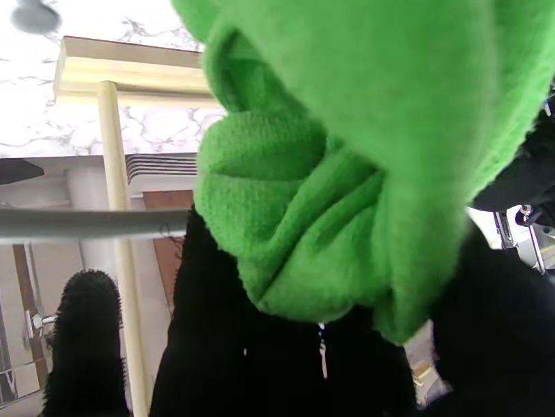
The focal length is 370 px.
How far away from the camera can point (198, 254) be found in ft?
0.33

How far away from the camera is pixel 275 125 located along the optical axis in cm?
8.2

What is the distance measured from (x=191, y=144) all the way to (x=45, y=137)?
7.59 inches

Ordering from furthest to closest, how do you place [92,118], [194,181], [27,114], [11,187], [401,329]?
[194,181], [11,187], [92,118], [27,114], [401,329]

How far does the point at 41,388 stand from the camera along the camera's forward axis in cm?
41.7

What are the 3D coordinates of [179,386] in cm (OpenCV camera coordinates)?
(-2.3, 4.1, 8.6)

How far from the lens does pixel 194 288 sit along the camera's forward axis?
0.323ft

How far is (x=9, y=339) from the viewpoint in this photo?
1.369ft

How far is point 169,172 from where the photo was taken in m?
0.59

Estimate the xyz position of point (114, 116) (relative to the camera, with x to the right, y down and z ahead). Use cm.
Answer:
(-13.1, -7.4, 30.1)

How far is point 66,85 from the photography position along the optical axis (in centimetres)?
29.4

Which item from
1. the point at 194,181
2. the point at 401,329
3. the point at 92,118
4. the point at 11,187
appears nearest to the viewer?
the point at 401,329

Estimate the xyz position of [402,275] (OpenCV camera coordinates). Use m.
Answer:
(0.025, 0.013, 0.074)

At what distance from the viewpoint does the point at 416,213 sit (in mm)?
67

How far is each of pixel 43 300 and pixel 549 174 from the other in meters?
0.52

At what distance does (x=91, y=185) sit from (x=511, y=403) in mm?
546

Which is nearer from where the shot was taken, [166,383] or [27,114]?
[166,383]

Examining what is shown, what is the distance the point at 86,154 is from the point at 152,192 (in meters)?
0.11

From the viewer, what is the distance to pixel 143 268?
534mm

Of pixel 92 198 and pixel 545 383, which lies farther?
pixel 92 198

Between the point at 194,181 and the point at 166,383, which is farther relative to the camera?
the point at 194,181

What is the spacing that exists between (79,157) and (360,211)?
0.53m

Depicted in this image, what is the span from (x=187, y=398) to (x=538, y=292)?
0.246ft
